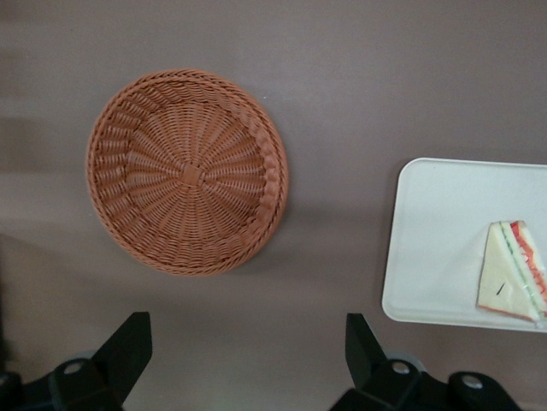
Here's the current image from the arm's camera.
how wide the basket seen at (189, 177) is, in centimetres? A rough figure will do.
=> 29
